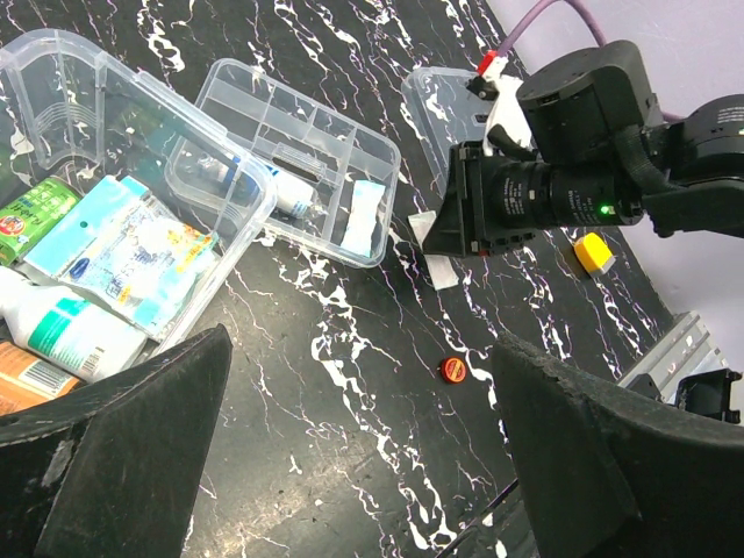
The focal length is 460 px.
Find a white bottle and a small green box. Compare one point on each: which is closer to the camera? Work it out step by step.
White bottle: pixel (52, 322), depth: about 27.7 cm
Small green box: pixel (31, 215), depth: about 30.6 cm
Compare the depths: 27.7 < 30.6
Answer: white bottle
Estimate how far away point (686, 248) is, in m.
0.676
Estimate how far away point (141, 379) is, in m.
0.097
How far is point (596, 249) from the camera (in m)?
0.604
